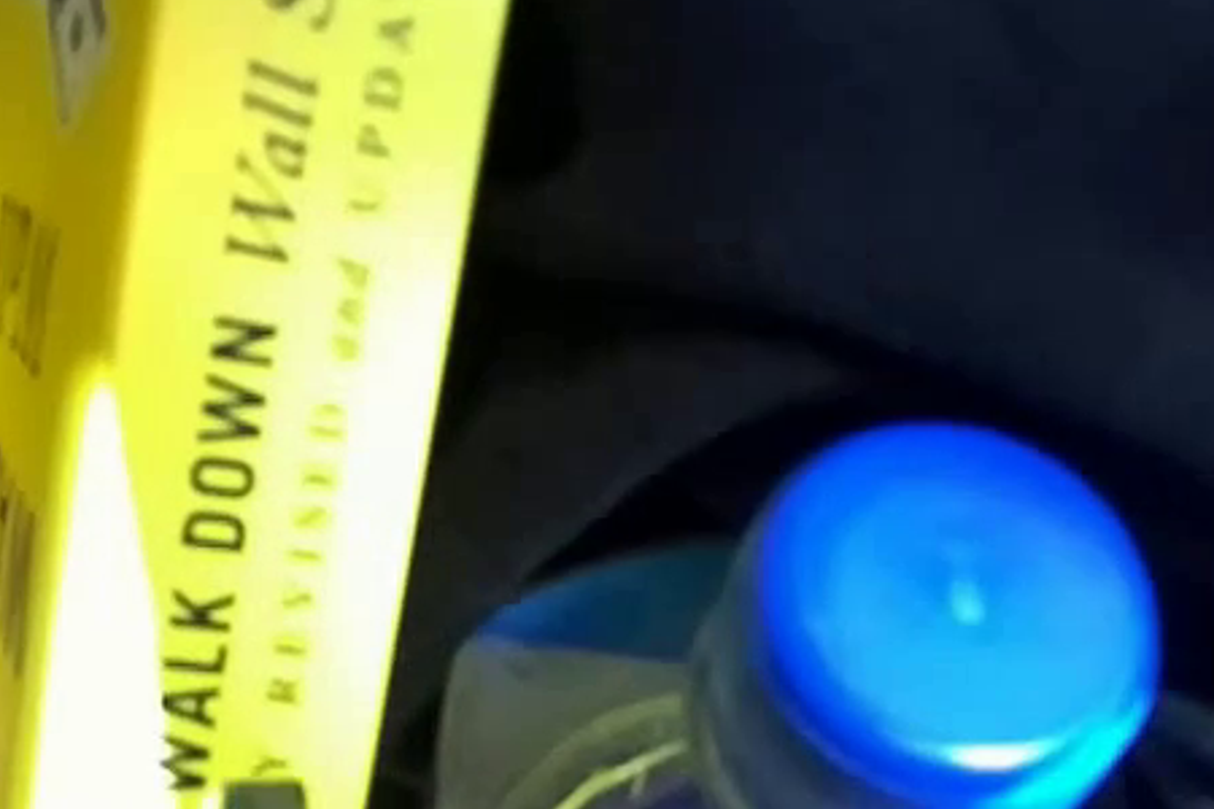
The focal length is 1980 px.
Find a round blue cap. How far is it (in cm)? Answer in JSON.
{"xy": [950, 637], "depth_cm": 14.5}
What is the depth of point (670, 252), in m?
0.162
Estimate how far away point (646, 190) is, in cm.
16.2
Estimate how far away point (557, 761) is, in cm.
18.0
